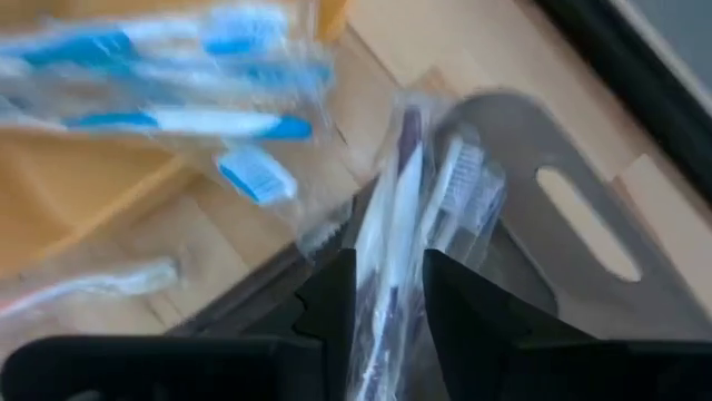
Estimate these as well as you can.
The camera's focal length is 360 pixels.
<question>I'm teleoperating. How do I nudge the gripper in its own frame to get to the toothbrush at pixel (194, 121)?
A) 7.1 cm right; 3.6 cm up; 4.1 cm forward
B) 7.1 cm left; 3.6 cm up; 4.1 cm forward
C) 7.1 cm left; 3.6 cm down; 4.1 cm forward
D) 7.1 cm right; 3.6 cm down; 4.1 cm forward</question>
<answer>B</answer>
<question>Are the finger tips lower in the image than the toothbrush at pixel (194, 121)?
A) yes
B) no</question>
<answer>A</answer>
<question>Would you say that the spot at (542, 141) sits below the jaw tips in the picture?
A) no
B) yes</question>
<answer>A</answer>
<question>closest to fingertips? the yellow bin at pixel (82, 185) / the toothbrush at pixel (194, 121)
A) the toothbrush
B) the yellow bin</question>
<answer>A</answer>
